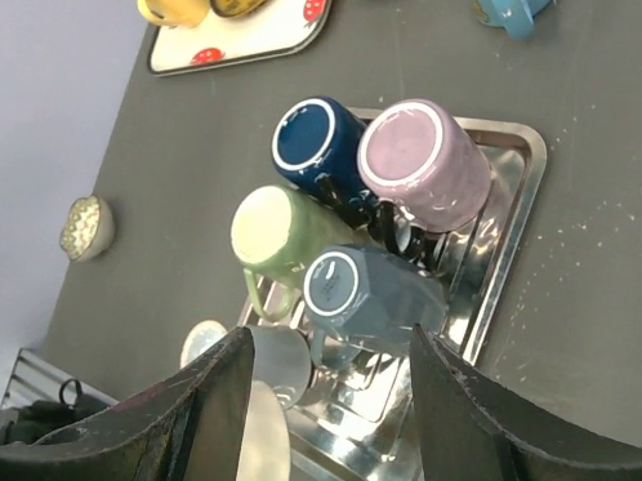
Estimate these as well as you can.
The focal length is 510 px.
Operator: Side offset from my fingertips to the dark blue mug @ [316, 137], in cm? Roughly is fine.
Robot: left by 2 cm
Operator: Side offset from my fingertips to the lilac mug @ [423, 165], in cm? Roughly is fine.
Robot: right by 6 cm
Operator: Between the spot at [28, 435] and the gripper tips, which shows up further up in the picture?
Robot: the gripper tips
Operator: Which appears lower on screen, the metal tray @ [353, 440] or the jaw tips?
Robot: the metal tray @ [353, 440]
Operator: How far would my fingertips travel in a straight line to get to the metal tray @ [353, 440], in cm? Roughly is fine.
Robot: 33 cm
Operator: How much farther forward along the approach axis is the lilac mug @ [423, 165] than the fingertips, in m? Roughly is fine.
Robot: 0.22 m
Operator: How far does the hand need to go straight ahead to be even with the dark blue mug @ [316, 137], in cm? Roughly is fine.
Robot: 30 cm
